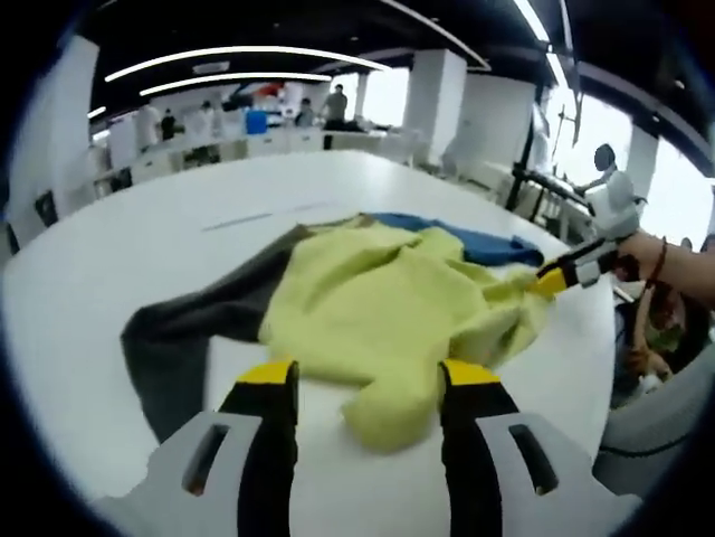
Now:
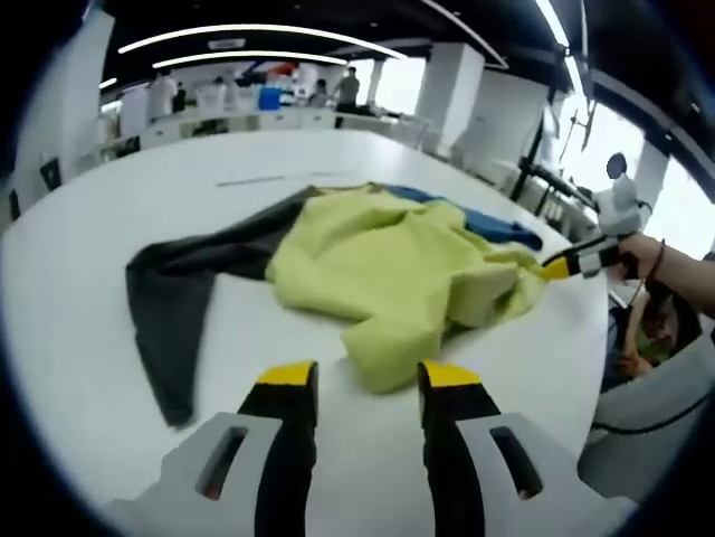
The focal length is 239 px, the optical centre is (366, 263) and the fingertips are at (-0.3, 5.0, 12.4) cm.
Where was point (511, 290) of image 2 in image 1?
[514, 325]
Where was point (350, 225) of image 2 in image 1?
[341, 270]
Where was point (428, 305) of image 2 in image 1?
[429, 361]
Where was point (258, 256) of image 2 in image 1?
[249, 317]
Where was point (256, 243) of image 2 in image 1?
[246, 301]
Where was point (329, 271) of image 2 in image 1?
[323, 328]
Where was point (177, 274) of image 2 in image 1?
[171, 340]
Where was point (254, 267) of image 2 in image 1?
[246, 330]
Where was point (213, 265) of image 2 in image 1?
[206, 329]
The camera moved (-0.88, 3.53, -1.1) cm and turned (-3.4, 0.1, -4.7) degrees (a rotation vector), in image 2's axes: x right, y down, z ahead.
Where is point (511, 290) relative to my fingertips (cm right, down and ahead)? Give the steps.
Match in image 1: (514, 325)
Lens distortion: too large to triangulate
Estimated depth ≈ 25.1 cm
Right of the camera ≈ 17.7 cm
Down from the camera ≈ 3.3 cm
From the fingertips = (right, down, depth) - fingertips = (17.7, 3.3, 25.1) - (-0.3, 5.0, 12.4) = (18.0, -1.7, 12.7) cm
Is that point where the fingertips would close? no
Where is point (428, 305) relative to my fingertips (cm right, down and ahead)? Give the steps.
Match in image 1: (429, 361)
Lens distortion: too large to triangulate
Estimated depth ≈ 16.9 cm
Right of the camera ≈ 4.6 cm
Down from the camera ≈ 3.1 cm
From the fingertips = (right, down, depth) - fingertips = (4.6, 3.1, 16.9) - (-0.3, 5.0, 12.4) = (4.9, -1.9, 4.5) cm
Is that point where the fingertips would close? no
